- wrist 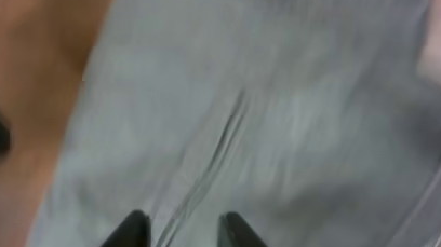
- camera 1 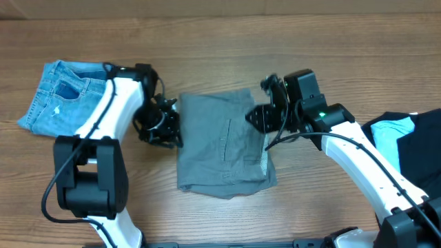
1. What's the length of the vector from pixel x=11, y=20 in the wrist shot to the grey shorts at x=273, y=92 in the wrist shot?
33.3 centimetres
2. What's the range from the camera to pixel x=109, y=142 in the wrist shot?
30.3 centimetres
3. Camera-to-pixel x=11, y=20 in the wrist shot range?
38.5 centimetres
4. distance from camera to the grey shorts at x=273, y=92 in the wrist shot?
24.2 centimetres
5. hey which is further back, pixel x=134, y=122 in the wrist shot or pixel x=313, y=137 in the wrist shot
pixel x=134, y=122 in the wrist shot
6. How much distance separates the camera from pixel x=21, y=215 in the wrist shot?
35.2 centimetres
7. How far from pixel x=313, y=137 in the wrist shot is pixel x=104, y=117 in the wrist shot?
18.2 centimetres
